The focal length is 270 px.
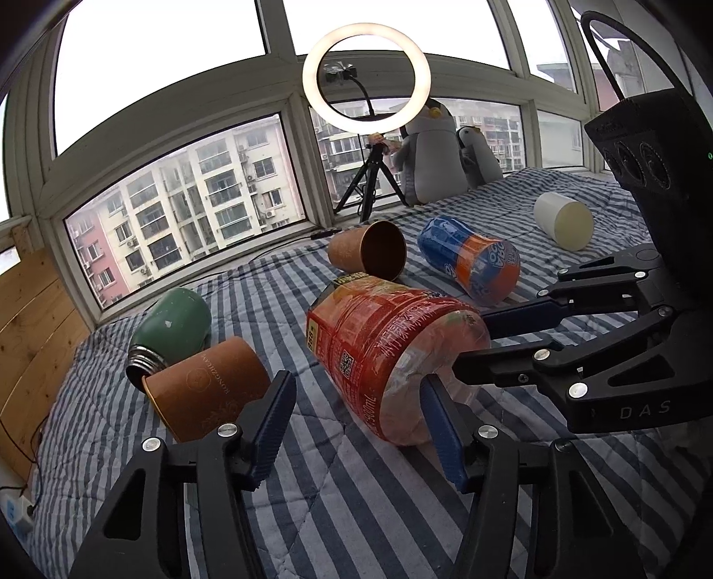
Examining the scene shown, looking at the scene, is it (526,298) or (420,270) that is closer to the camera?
(526,298)

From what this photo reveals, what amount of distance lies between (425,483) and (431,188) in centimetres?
62.4

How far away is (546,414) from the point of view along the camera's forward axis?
13.4 cm

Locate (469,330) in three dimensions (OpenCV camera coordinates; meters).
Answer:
(0.056, 0.014, 0.130)

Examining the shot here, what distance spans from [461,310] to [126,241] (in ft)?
2.40

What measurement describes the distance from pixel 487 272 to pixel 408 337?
0.15 metres

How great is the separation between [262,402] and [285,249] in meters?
0.52

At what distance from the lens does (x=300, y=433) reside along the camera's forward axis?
0.17 m

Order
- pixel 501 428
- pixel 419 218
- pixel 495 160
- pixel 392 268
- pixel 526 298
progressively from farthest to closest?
1. pixel 495 160
2. pixel 419 218
3. pixel 392 268
4. pixel 526 298
5. pixel 501 428

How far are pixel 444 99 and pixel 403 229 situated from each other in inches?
21.32

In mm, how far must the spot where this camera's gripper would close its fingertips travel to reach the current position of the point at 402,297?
45

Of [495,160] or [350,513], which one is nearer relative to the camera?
[350,513]

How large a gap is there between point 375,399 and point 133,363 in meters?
0.23

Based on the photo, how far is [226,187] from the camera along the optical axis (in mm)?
545

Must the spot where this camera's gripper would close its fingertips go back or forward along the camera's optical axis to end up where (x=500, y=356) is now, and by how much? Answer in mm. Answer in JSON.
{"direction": "back", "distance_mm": 20}

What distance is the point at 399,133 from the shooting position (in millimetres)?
607

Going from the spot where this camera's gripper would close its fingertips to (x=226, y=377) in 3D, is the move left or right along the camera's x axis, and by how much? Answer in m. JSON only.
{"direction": "left", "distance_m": 0.088}

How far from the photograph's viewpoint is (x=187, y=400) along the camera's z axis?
5.53 inches

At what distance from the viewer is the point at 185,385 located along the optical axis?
145mm

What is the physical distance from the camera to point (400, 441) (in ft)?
0.42

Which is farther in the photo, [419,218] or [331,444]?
[419,218]

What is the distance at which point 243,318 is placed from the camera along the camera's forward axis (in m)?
0.32

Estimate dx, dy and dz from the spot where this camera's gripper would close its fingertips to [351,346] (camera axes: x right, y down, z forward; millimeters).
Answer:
(-3, -13, 6)

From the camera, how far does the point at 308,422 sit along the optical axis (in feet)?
0.58

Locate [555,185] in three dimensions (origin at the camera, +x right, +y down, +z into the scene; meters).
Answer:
(0.522, -0.312, 0.533)

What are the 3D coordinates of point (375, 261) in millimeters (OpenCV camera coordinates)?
(22, -53, 338)

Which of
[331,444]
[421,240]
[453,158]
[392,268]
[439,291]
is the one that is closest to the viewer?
[331,444]
